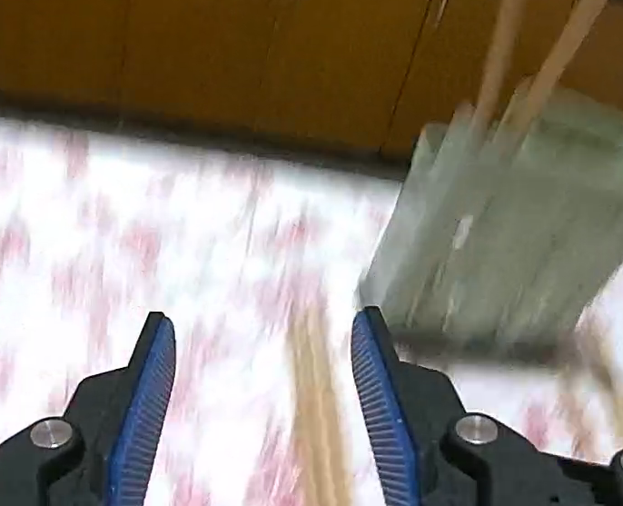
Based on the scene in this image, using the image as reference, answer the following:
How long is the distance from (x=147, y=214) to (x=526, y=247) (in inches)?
8.99

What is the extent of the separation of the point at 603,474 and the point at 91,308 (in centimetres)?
26.2

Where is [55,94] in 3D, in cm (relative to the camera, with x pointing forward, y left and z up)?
(140.4, 71.2, 43.0)

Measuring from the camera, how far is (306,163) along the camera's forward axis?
162.9 cm

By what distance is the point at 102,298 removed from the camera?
0.289m

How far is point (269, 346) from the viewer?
29.8cm

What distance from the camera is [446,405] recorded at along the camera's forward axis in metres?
0.093

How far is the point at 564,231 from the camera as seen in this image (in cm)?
26.1

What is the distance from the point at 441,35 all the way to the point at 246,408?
1.354 metres

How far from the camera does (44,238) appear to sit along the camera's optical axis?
30.7 centimetres

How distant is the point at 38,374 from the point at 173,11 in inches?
49.33

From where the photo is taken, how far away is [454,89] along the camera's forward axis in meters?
1.505

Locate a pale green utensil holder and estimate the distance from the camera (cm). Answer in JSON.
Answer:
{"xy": [517, 222], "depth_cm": 25.6}

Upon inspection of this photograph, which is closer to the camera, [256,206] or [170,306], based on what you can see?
[170,306]

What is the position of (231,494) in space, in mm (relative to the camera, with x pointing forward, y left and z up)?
(229, 33, -107)

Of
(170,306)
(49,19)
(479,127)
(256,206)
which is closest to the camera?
(479,127)

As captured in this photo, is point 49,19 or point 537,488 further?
point 49,19

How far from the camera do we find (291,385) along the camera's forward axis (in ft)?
0.924
